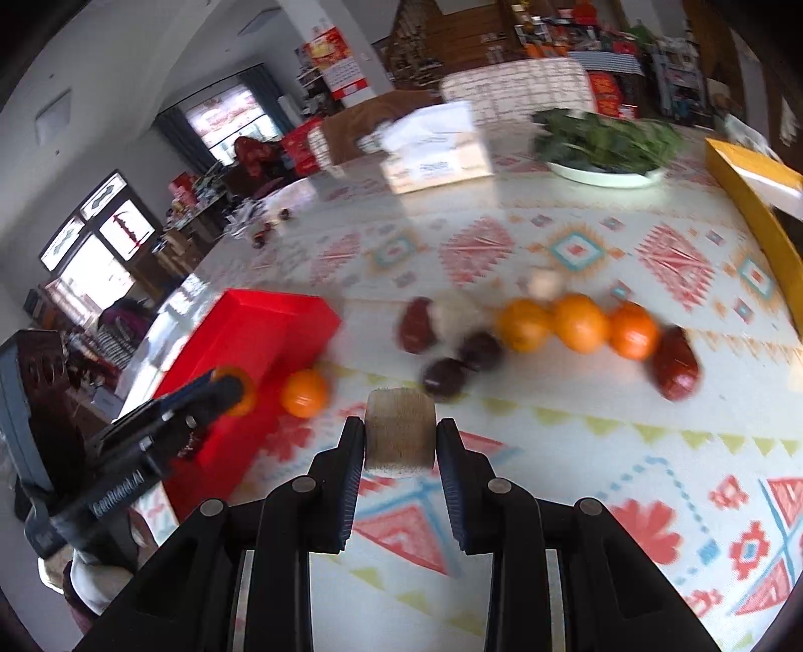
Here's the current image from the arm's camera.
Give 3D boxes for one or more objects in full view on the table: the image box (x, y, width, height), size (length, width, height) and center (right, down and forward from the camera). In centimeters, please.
dark purple round fruit: [458, 331, 46, 41]; [2.4, 1.7, 2.6]; [4.9, 2.0, 18.0] cm
dark purple round fruit: [397, 297, 40, 57]; [3.6, 2.4, 2.5]; [1.2, 0.3, 21.8] cm

